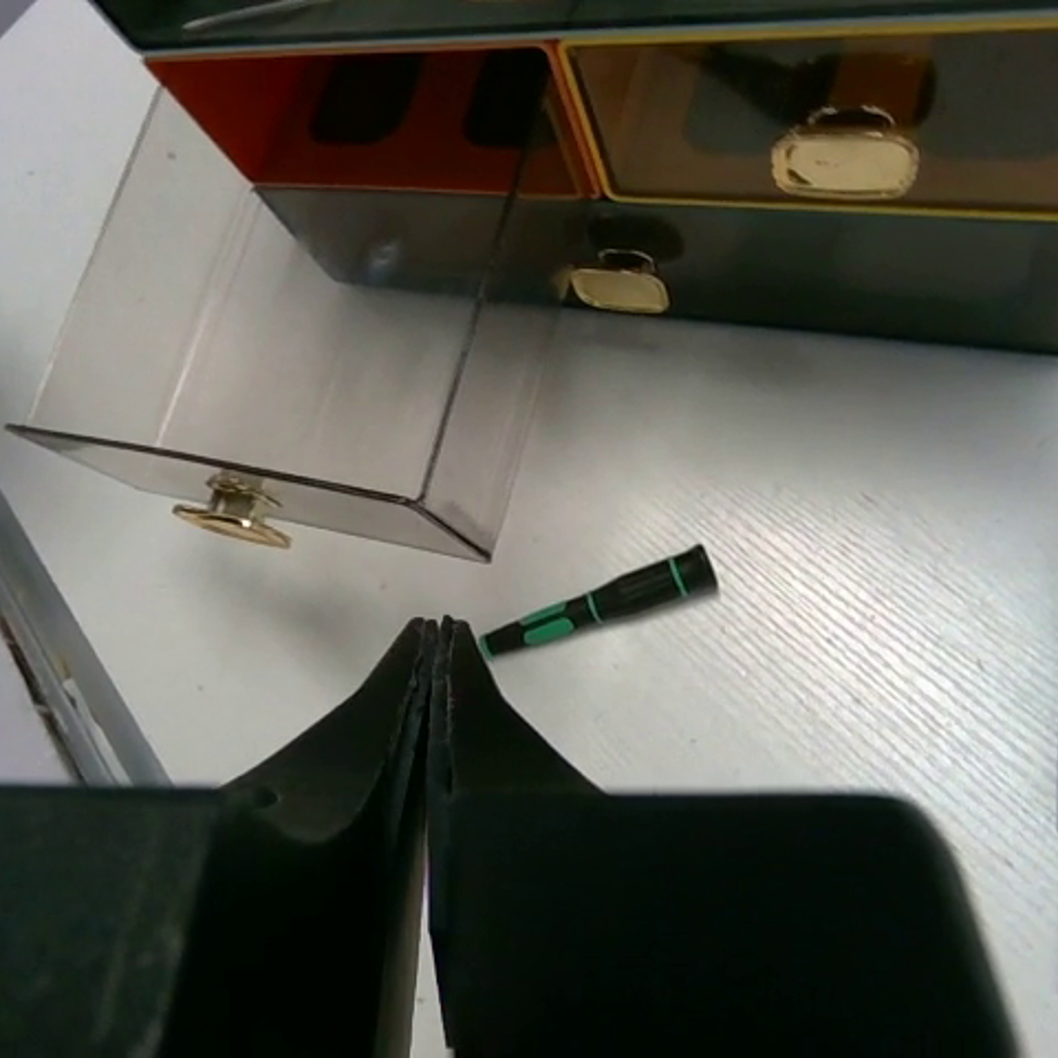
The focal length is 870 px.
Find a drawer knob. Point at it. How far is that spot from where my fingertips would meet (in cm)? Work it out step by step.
Where the fingertips would meet: pixel (440, 638), depth ≈ 14.9 cm
Drawer knob: pixel (851, 155), depth ≈ 24.1 cm
Forward = object depth − fingertip depth = 24.1 − 14.9 = 9.2 cm
Right of the fingertips ≈ 11.2 cm
Down from the fingertips ≈ -12.5 cm
Distance = √(forward² + right² + down²) = √(9.2² + 11.2² + (-12.5)²) = 19.1 cm
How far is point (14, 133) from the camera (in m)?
0.605
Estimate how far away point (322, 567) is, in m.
0.403
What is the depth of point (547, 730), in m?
0.343
